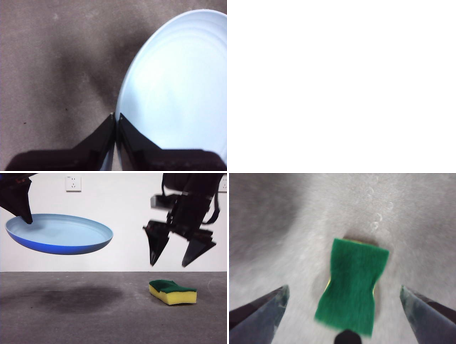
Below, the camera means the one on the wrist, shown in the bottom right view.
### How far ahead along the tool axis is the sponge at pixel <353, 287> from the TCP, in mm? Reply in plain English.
The remaining forward travel before the fingers are even with the sponge at pixel <353, 287> is 52 millimetres.

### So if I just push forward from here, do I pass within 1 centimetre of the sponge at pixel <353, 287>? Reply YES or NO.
NO.

